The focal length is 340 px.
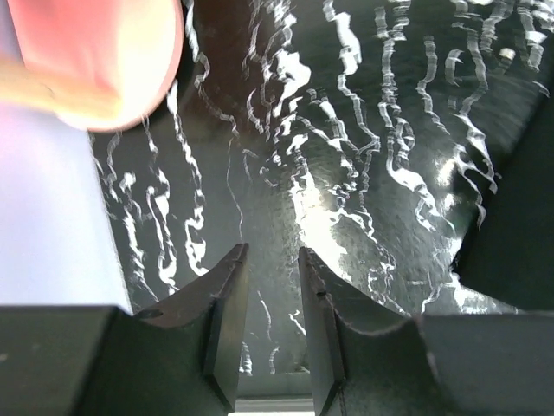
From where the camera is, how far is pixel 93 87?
0.290 m

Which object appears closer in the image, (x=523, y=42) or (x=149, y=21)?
(x=523, y=42)

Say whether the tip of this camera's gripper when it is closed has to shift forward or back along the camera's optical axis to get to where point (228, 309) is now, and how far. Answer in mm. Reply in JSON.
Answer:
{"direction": "back", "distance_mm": 65}

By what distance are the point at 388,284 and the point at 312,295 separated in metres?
0.239

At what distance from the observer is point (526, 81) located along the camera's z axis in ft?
0.863

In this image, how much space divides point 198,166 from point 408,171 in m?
0.200

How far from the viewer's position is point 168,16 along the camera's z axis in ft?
1.001

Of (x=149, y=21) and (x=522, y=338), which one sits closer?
(x=522, y=338)

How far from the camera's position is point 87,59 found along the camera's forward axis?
32.4 centimetres

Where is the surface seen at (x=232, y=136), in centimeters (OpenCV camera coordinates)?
(-4.5, -7.3, 32.9)

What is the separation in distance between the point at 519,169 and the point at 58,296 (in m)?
0.446

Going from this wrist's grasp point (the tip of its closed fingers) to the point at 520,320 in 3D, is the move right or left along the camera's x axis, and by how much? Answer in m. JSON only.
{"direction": "right", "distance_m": 0.026}

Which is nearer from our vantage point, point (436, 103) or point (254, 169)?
point (436, 103)

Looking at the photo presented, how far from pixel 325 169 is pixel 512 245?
170 millimetres

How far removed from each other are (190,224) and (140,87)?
141mm

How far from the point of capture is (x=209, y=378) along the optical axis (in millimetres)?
65

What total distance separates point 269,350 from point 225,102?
0.254m

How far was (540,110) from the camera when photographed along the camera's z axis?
263 millimetres

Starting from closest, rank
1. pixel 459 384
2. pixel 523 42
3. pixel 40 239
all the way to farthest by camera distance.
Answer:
pixel 459 384
pixel 523 42
pixel 40 239

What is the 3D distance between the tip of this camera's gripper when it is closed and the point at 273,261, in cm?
18.8

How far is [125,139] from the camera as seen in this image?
358 millimetres

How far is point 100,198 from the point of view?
375 millimetres

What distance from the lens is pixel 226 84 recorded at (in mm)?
324

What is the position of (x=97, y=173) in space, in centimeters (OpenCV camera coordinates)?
(-20.1, -4.2, 37.2)

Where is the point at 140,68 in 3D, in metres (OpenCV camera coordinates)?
(-0.129, -0.134, 0.314)

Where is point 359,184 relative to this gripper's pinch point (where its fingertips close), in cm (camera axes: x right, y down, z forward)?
(7.5, -4.4, 15.6)

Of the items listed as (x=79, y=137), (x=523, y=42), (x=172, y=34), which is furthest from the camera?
(x=79, y=137)
